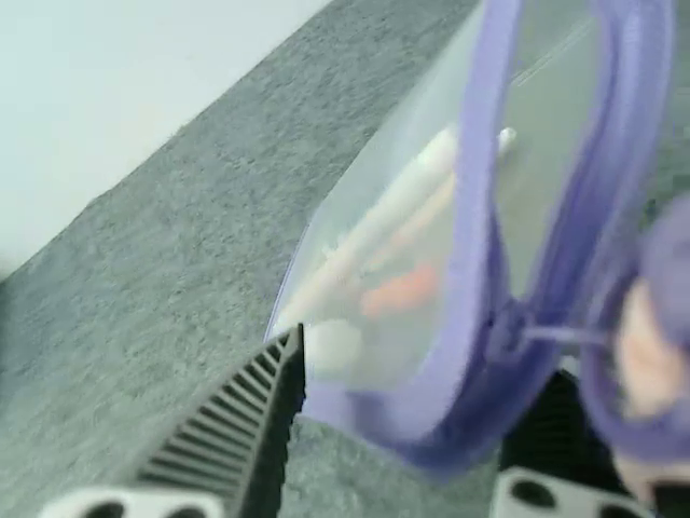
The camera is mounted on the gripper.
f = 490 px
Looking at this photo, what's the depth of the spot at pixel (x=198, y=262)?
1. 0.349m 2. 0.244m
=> 1. 0.349m
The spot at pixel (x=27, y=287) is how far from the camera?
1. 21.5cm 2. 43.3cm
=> 2. 43.3cm
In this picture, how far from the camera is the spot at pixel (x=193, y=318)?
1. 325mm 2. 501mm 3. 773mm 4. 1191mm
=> 1. 325mm
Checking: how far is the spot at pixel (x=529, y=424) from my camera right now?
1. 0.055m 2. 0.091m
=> 2. 0.091m
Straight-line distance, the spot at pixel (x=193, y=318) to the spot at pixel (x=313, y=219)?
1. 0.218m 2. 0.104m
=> 2. 0.104m
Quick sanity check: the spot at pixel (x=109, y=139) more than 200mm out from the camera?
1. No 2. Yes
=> 2. Yes
